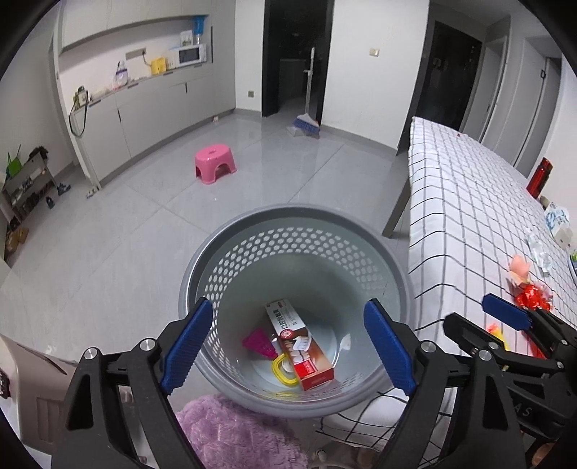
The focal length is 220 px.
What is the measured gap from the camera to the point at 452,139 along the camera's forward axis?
0.607 m

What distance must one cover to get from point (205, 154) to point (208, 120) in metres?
1.302

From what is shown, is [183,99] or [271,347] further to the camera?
[183,99]

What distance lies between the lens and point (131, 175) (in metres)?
1.609

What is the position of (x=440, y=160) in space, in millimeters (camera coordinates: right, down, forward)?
(373, -199, 427)

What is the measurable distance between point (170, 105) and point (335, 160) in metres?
1.800

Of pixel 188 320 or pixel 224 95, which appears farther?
pixel 224 95

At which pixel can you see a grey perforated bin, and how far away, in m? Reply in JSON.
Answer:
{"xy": [296, 224], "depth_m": 0.322}

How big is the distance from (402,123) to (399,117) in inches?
2.60

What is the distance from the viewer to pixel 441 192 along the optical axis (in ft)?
1.085

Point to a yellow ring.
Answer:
[283, 367]

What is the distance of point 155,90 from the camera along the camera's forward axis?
1.486m

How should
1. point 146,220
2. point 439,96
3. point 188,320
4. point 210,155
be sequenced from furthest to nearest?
point 439,96, point 210,155, point 146,220, point 188,320

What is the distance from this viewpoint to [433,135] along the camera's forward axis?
22.59 inches

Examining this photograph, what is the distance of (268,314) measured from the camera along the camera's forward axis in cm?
41.7

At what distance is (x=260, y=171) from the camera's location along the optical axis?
1.643 meters

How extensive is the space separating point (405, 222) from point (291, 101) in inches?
105.92

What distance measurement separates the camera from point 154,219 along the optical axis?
1256 mm

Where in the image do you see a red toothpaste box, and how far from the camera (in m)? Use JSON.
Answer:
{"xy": [303, 346], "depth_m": 0.326}

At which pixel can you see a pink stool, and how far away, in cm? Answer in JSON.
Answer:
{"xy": [214, 162], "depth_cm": 144.2}

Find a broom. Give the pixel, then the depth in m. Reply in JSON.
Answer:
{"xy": [307, 122], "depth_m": 2.018}

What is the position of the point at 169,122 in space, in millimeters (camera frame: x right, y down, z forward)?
(-1278, -1265, 1867)

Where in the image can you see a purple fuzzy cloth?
(234, 433)
